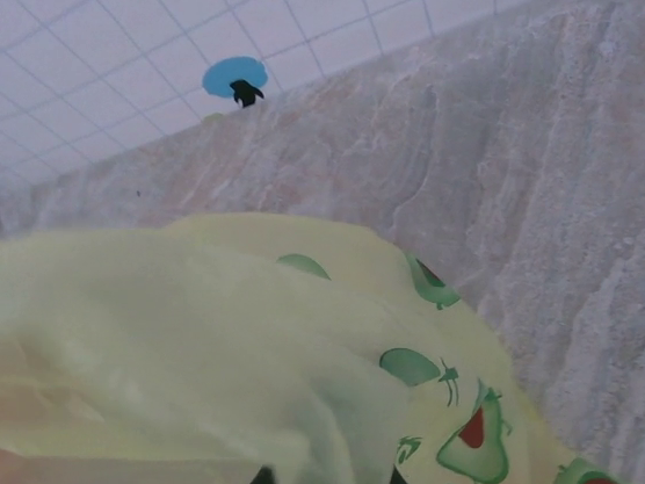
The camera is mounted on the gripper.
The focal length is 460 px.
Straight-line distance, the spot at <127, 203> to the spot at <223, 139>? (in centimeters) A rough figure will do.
16 cm
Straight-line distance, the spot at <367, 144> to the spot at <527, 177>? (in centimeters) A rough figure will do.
16 cm
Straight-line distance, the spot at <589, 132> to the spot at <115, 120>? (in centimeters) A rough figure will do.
59 cm
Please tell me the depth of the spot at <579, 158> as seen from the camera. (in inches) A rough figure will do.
14 in
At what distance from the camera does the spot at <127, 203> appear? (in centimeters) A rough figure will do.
61 cm
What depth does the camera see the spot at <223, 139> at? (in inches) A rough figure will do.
23 in
